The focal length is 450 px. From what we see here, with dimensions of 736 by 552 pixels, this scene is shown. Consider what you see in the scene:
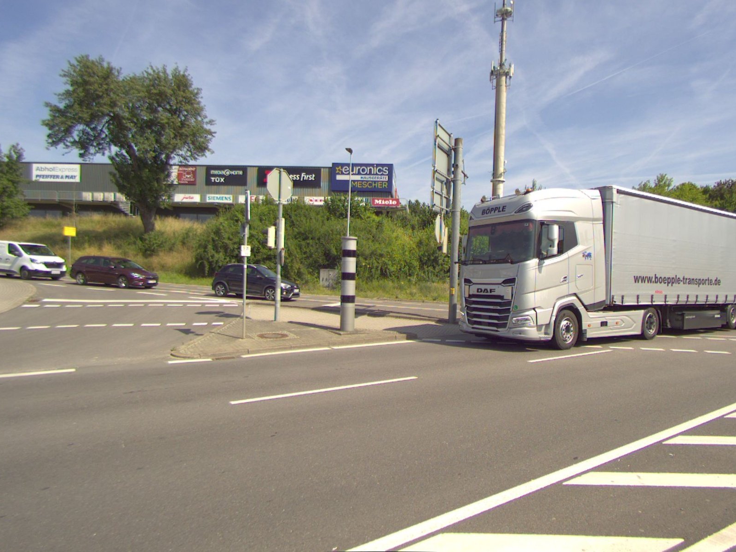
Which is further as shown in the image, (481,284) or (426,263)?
(426,263)

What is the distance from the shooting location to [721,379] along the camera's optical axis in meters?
7.15

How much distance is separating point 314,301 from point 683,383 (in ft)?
49.3

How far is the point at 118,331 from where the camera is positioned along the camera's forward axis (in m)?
11.8

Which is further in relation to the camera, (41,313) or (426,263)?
(426,263)

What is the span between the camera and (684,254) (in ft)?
45.9

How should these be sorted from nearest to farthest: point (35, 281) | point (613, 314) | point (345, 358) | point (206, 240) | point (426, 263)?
point (345, 358)
point (613, 314)
point (35, 281)
point (206, 240)
point (426, 263)

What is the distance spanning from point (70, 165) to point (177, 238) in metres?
29.7

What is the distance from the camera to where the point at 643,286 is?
1260cm

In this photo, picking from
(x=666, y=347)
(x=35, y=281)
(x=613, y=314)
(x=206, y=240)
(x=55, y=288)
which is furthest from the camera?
(x=206, y=240)

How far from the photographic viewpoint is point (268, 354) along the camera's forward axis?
9.49 m

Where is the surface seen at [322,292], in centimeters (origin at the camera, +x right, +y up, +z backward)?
(-265, -93, -2664)

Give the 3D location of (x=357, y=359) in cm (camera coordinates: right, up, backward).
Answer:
(-20, -158, -889)

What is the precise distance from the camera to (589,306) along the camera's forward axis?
11.3 meters

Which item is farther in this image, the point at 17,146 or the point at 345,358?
the point at 17,146

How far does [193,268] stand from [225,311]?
1716 centimetres

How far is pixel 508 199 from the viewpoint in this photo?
1159 centimetres

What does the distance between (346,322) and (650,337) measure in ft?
27.8

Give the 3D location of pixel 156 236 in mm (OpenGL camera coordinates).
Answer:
(-15725, 2816, -34386)

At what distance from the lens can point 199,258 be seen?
3016cm

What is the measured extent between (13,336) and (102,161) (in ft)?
172

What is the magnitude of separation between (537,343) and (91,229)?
41449 millimetres

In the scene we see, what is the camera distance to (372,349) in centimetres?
1002
